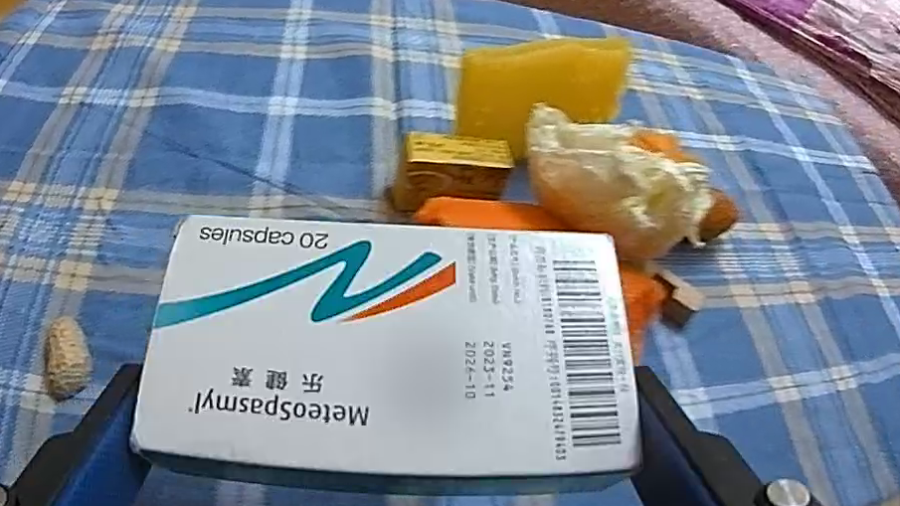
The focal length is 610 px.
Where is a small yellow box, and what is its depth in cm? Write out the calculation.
Location: (436, 163)
Opposite edges: (398, 171), (507, 178)
Span in pixels = sqrt((507 - 398)^2 + (178 - 171)^2) = 109 px
Actual span: about 4.2 cm
Depth = focal length * actual span / span in pixels = 610 * 4.2 / 109 = 23.5 cm
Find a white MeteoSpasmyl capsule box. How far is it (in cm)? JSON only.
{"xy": [347, 356], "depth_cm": 10.2}
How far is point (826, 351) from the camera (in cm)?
21.3
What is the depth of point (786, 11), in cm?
66.6
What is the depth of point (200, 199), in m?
0.231
